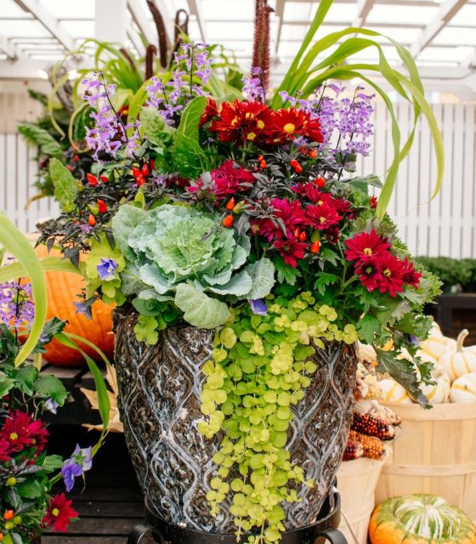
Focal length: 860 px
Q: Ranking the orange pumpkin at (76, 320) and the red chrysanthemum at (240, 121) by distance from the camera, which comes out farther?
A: The orange pumpkin.
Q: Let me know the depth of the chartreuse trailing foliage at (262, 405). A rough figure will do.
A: Roughly 1.2 meters.
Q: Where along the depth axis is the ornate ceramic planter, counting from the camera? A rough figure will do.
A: Roughly 1.2 meters.
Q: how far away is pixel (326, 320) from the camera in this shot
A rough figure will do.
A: Roughly 1.2 meters.
